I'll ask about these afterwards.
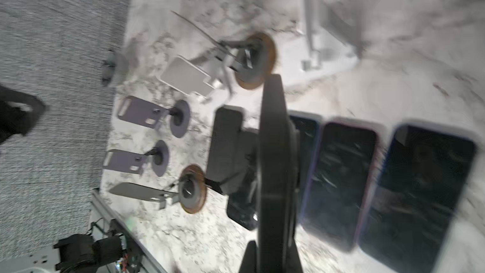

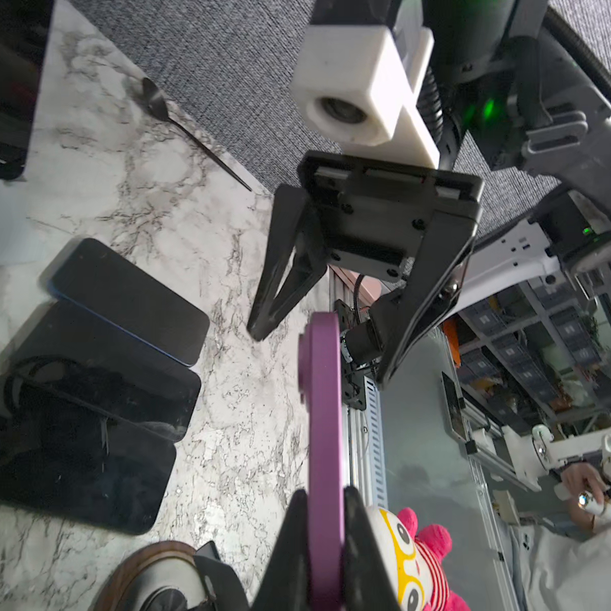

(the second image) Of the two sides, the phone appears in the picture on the left.
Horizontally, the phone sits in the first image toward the right.
